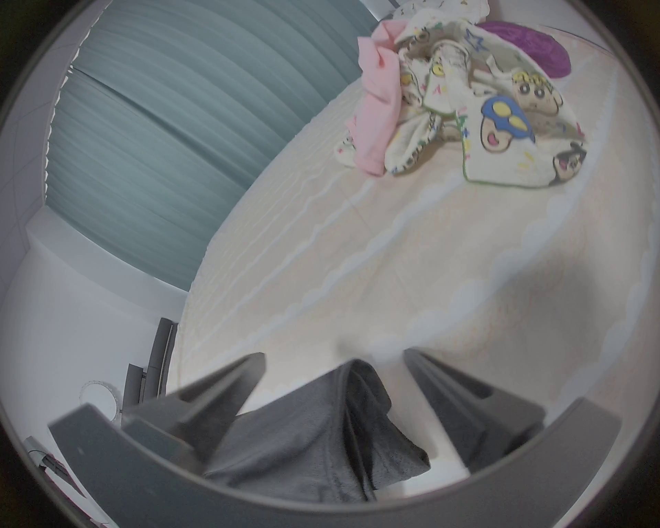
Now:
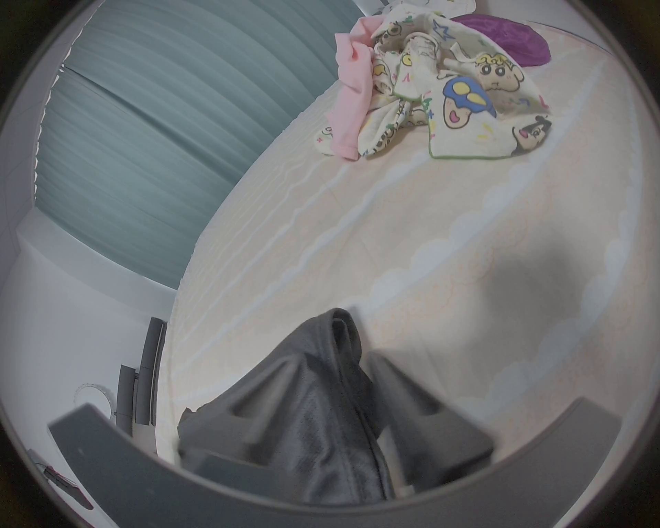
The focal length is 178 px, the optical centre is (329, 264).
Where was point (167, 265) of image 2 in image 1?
[178, 267]
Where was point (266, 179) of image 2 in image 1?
[281, 187]
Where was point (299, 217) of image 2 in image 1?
[320, 234]
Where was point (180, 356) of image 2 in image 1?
[191, 364]
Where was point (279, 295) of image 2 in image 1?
[301, 320]
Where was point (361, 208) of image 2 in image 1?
[392, 232]
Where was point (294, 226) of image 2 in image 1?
[315, 244]
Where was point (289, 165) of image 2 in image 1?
[305, 174]
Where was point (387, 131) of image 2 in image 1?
[418, 148]
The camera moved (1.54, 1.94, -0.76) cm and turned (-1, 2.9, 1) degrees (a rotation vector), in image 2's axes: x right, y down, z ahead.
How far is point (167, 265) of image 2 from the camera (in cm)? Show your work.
Match in image 1: (178, 267)
Lens distortion: too large to triangulate
Depth by eye ≈ 164.3 cm
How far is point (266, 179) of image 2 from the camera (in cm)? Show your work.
Match in image 1: (281, 187)
Lens distortion: too large to triangulate
Depth by eye ≈ 43.0 cm
